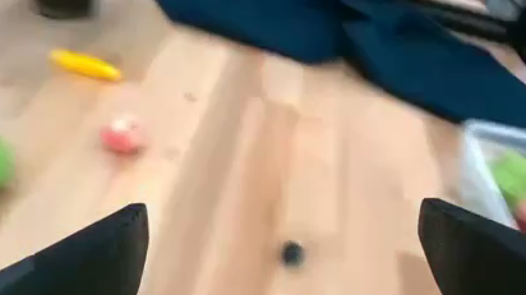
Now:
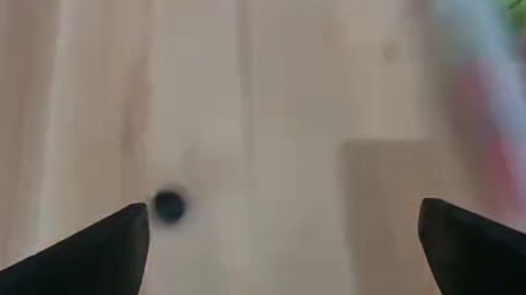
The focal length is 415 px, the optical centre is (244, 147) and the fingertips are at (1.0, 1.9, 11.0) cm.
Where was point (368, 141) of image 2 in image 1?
[412, 254]
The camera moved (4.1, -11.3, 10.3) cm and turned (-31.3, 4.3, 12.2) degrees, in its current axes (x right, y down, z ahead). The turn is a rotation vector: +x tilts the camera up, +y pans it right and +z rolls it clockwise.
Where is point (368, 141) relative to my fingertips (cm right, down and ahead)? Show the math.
Same point in image 1: (412, 254)
Lens distortion: small
With the camera's turn undone = (412, 254) rotated by (31.3, -4.3, -12.2) degrees = (375, -13)
Shift in y = -13 - 141 = -154 px
Pixels from centre = -13 - 147 = -160 px
Depth = (focal length * move down - pixels from centre * move ahead) / shift = (415 * (-11.3) - (-160) * 10.3) / (-154) = (-4689.5 - (-1648)) / (-154) = -3041.5 / (-154) = 19.8 cm
Right of the camera = (x - centre x) * depth / focal length = (368 - 244) * 19.8 / 415 = 5.9 cm
Down from the camera = (y - centre y) * depth / focal length = (141 - 147) * 19.8 / 415 = -0.3 cm
Offset = (right, down, depth) - fingertips = (5.9, -0.3, 19.8) - (1.0, 1.9, 11.0) = (4.9, -2.2, 8.8) cm
Between the fingers? no
